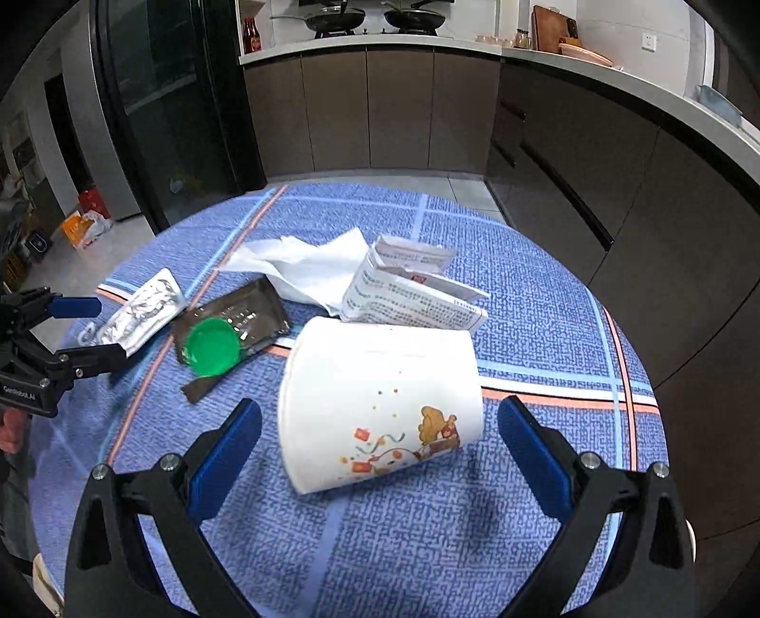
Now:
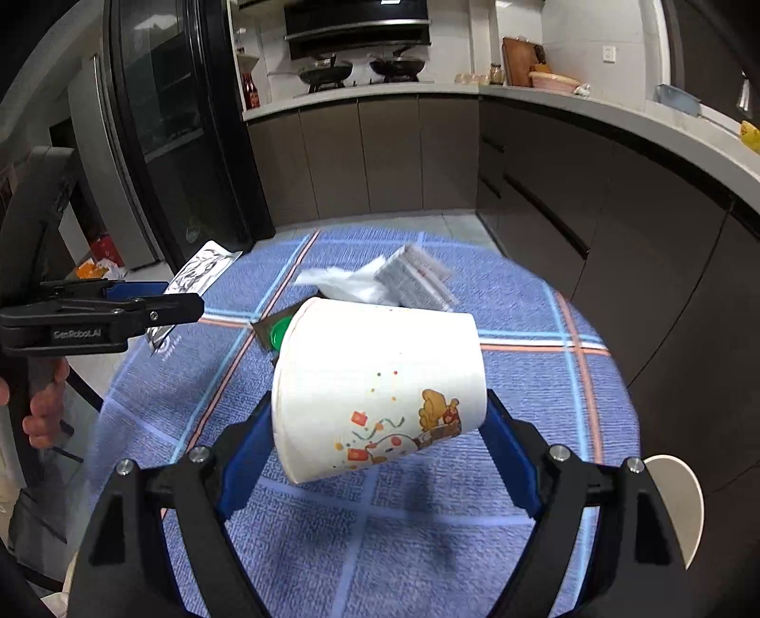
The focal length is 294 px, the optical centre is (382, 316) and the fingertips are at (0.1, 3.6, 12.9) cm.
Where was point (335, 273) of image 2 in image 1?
[290, 248]
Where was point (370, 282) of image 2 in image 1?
[337, 269]
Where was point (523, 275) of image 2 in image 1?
[563, 277]
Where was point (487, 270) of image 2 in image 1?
[515, 264]
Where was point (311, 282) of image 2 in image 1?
[250, 265]
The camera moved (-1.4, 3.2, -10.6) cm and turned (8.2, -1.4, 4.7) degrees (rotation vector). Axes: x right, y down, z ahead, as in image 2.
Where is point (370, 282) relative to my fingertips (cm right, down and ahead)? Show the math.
In image 1: (337, 269)
Lens distortion: small
Corrected for the turn = (337, 269) rotated by (-8.2, 1.4, -4.7) degrees = (343, 315)
Parallax in y = 315 − 282 = 33 px
Pixels from centre = 315 − 316 = -1 px
Depth = (focal length × move down − pixels from centre × move ahead) ÷ parallax = (294 × 3.2 − (-1) × (-10.6)) ÷ 33 = (940.8 − 10.6) ÷ 33 = 930.2 ÷ 33 = 28.2 cm
Right of the camera = (x − centre x) × depth ÷ focal length = (370 − 382) × 28.2 ÷ 294 = -1.2 cm
Down from the camera = (y − centre y) × depth ÷ focal length = (282 − 316) × 28.2 ÷ 294 = -3.3 cm
From the fingertips = (right, down, depth) − fingertips = (-1.2, -3.3, 28.2) − (0.1, 3.6, 12.9) = (-1.3, -6.9, 15.3) cm
Between the fingers? no
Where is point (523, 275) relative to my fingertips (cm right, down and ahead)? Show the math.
In image 1: (563, 277)
Lens distortion: too large to triangulate
Estimated depth ≈ 31.3 cm
Right of the camera ≈ 16.5 cm
Down from the camera ≈ -4.8 cm
From the fingertips = (right, down, depth) − fingertips = (16.5, -4.8, 31.3) − (0.1, 3.6, 12.9) = (16.4, -8.4, 18.4) cm
Between the fingers? no
